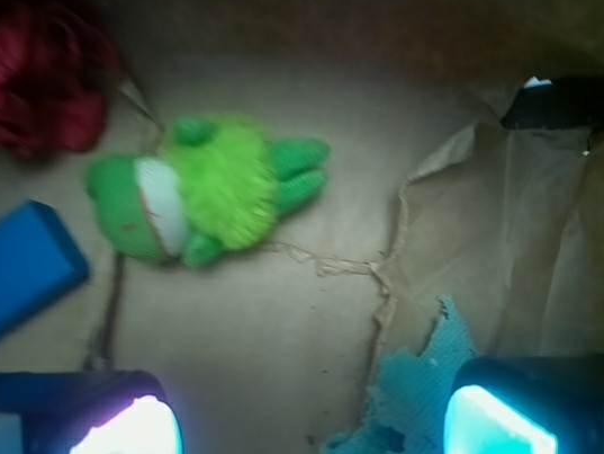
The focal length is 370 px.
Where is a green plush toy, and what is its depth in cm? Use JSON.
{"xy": [218, 184], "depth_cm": 11.3}
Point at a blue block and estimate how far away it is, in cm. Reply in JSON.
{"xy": [23, 263], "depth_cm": 11.9}
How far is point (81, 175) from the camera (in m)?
0.135
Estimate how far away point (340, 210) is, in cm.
14.8
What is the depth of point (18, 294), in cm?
11.8
